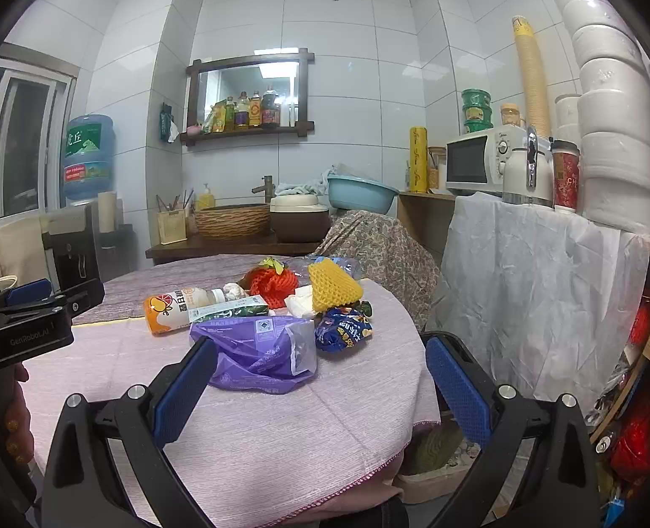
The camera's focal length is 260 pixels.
Input: is the blue snack wrapper @ column 342, row 328 more distant from the lens than the purple bag @ column 258, row 353
Answer yes or no.
Output: Yes.
Input: Is it the case that the surface at column 242, row 270 is closer to the camera than the surface at column 389, row 158? Answer yes or no.
Output: Yes.
Input: For the surface at column 362, row 324 and the surface at column 217, row 296, whose distance to the camera is larger?
Output: When the surface at column 362, row 324 and the surface at column 217, row 296 are compared by camera distance, the farther is the surface at column 217, row 296.
Input: Need to know the nearer one: the surface at column 303, row 70 or the surface at column 463, row 453.
Output: Checking the surface at column 303, row 70 against the surface at column 463, row 453, the one with less depth is the surface at column 463, row 453.
Input: What is the depth value of the surface at column 236, row 56? Give it in metres.
Output: In camera coordinates, the surface at column 236, row 56 has a depth of 1.120 meters.
Input: What's the distance between the purple bag @ column 258, row 353 and the surface at column 217, row 296? Give it in metres.
Output: Straight-line distance, the purple bag @ column 258, row 353 to the surface at column 217, row 296: 0.178 meters.
